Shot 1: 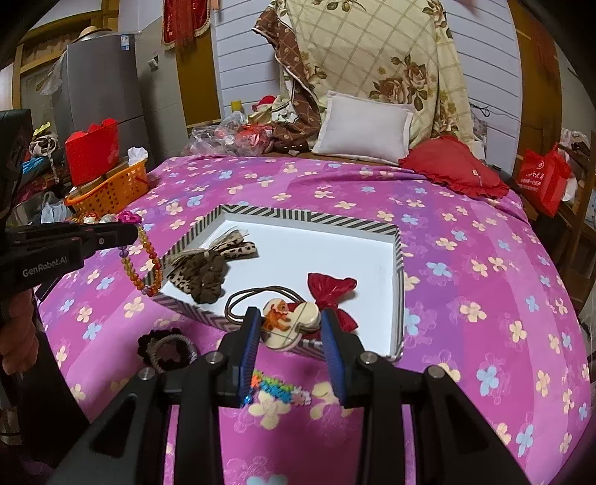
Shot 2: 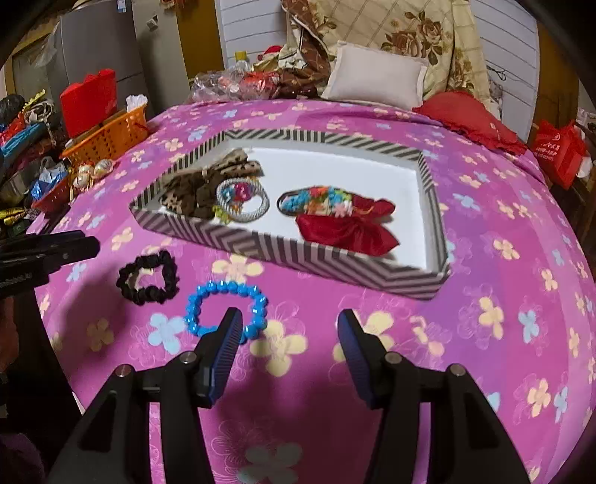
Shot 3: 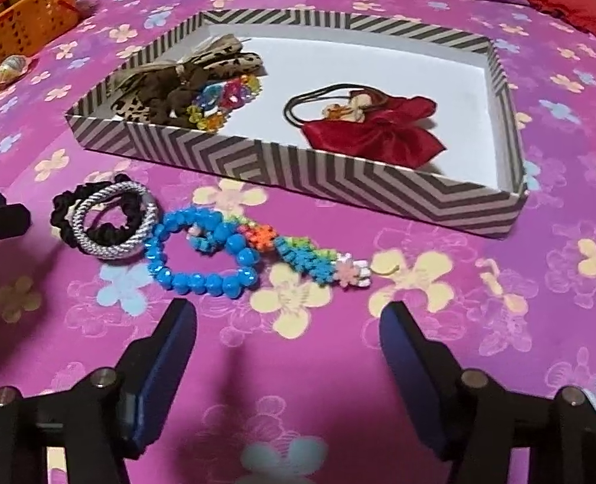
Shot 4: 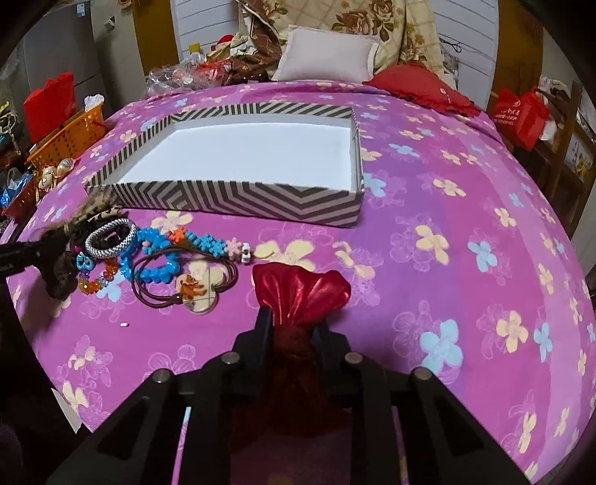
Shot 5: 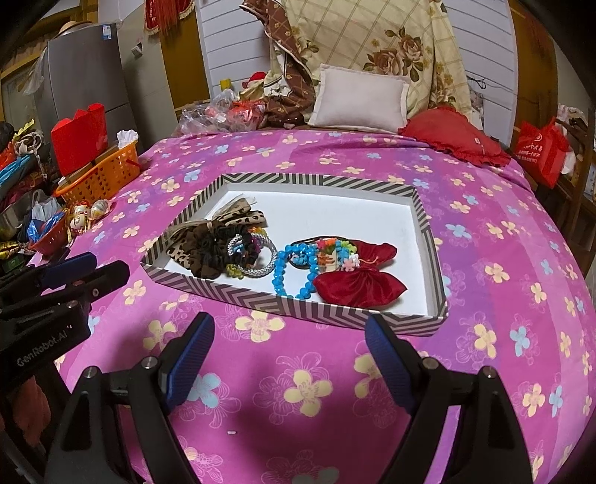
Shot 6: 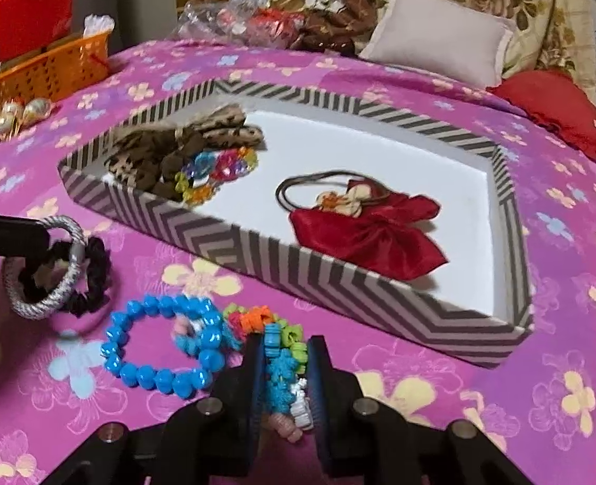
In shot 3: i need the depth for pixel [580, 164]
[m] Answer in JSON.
{"value_m": 0.215}
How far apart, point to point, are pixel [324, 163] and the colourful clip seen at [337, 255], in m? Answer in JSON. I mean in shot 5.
{"value_m": 0.297}
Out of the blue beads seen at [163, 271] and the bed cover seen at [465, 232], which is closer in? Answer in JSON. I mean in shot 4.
{"value": "blue beads"}
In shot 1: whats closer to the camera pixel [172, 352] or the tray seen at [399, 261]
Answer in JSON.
{"value": "pixel [172, 352]"}
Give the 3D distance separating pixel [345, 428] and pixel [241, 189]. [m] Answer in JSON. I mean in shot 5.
{"value_m": 0.380}
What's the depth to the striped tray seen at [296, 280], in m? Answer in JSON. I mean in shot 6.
{"value_m": 0.154}
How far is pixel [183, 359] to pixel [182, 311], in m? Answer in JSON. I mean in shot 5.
{"value_m": 0.169}
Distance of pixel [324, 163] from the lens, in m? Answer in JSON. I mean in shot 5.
{"value_m": 0.462}
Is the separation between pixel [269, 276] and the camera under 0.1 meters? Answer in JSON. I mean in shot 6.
{"value": false}
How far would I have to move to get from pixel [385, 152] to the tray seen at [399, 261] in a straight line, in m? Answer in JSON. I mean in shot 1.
{"value_m": 0.702}
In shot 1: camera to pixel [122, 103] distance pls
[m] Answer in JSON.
{"value_m": 0.940}
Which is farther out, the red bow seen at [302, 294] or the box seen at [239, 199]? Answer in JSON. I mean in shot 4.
{"value": "box"}
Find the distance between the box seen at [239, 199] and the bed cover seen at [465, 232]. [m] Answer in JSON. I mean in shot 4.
{"value_m": 0.213}
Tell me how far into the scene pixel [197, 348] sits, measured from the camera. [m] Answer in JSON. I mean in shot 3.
{"value_m": 0.161}
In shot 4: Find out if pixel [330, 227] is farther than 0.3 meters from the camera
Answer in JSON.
{"value": false}
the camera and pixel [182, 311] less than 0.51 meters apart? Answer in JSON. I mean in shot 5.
{"value": true}
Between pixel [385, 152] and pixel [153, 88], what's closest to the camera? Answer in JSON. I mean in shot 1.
{"value": "pixel [385, 152]"}
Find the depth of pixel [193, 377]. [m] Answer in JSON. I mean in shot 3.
{"value_m": 0.152}
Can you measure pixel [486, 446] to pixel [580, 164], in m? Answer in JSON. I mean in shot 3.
{"value_m": 0.264}
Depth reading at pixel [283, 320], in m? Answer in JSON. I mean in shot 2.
{"value_m": 0.161}
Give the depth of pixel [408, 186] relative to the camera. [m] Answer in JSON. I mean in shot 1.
{"value_m": 0.541}
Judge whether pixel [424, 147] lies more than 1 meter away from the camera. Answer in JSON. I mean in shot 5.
{"value": false}
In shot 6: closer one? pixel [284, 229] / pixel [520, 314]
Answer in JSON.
{"value": "pixel [520, 314]"}
